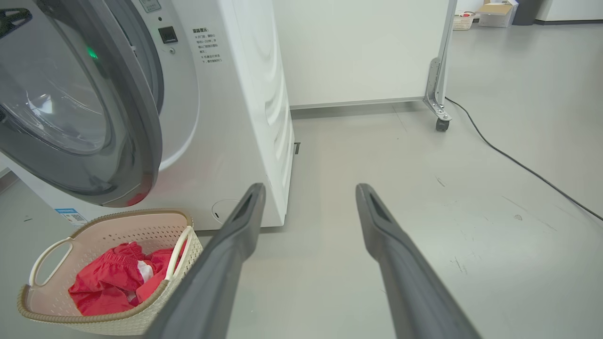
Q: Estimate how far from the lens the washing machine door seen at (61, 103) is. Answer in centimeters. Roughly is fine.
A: Roughly 40cm
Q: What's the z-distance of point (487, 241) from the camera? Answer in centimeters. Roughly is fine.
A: Roughly 50cm
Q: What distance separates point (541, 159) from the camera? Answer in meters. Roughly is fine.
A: Roughly 0.67m
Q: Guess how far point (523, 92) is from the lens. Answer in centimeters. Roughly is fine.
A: Roughly 102cm
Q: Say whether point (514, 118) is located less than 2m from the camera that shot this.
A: Yes
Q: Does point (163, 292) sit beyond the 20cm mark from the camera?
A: Yes
